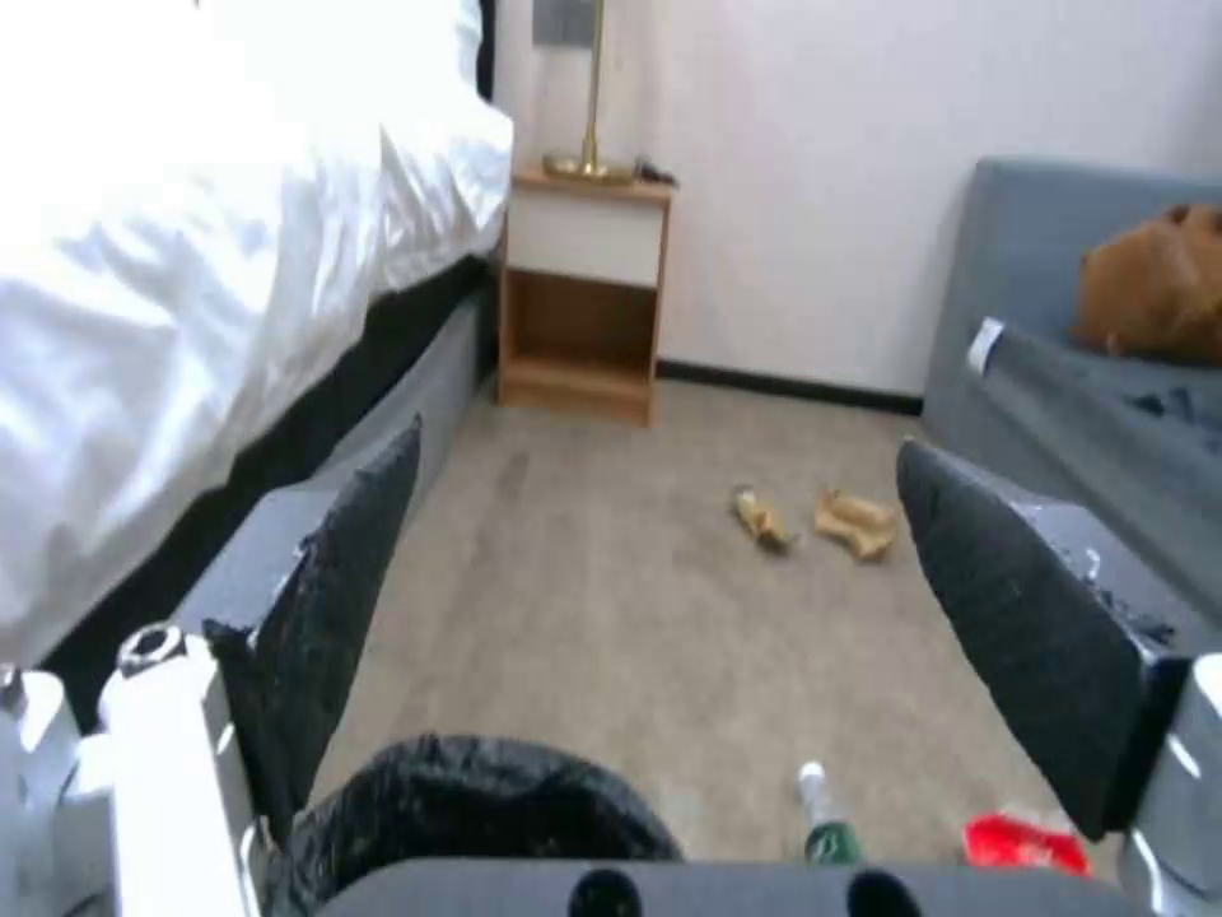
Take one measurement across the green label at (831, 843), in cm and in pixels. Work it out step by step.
True size ≈ 5.2 cm
Edge pixels: (806, 843), (857, 843)
Apparent size = 857 - 806 = 51 px
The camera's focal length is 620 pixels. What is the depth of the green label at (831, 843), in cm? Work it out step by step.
Depth = focal length · true size / apparent size = 620 · 5.2 / 51 = 63.2 cm
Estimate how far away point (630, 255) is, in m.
1.466
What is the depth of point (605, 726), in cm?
82.4
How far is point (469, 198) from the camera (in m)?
1.148
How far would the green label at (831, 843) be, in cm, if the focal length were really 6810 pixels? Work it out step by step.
Depth = focal length · true size / apparent size = 6810 · 5.2 / 51 = 694.4 cm
